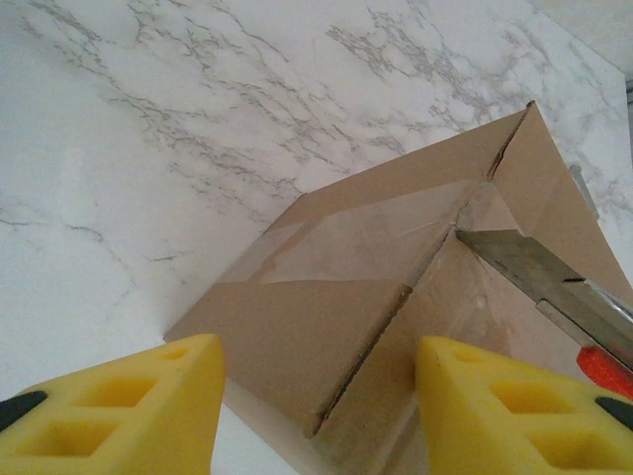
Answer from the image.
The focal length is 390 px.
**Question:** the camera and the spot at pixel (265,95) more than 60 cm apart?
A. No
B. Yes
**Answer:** A.

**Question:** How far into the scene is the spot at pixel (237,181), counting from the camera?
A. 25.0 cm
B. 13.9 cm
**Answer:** A.

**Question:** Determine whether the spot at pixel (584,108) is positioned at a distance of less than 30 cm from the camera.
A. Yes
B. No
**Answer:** B.

